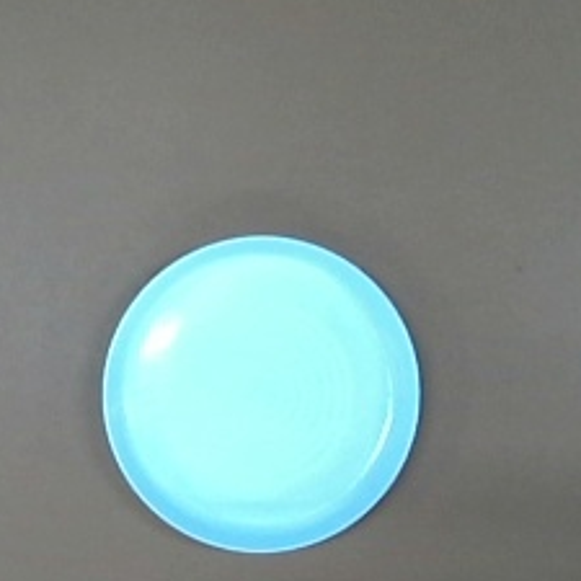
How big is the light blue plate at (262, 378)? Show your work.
Actual size ≈ 18.8 cm
Opposite edges: (149, 506), (374, 281)
Apparent size = √((374 - 149)² + (506 - 281)²) = 318 px
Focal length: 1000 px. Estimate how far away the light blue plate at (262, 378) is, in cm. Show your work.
Depth = focal length · actual size / apparent size = 1000 · 18.8 / 318 = 59.1 cm
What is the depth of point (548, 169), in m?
0.593
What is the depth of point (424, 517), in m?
0.607
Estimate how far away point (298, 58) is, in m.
0.596
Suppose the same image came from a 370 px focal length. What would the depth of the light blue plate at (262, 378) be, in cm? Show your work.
Depth = focal length · actual size / apparent size = 370 · 18.8 / 318 = 21.9 cm
